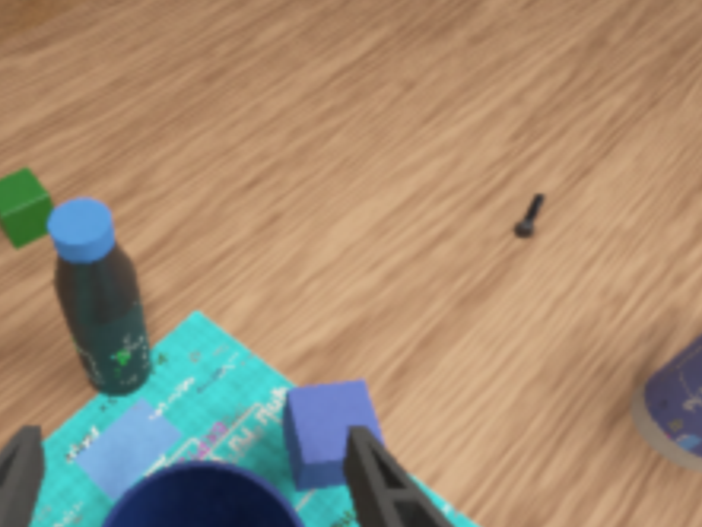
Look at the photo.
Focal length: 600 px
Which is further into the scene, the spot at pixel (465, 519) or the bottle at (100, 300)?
The spot at pixel (465, 519).
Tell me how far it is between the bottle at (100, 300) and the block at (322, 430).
About 13.6 centimetres.
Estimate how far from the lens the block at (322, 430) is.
About 32.2 centimetres.
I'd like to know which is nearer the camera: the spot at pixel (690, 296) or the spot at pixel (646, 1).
The spot at pixel (690, 296).
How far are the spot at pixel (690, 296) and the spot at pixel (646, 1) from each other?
About 40.6 centimetres.
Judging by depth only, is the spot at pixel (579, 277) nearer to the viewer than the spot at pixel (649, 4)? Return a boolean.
True
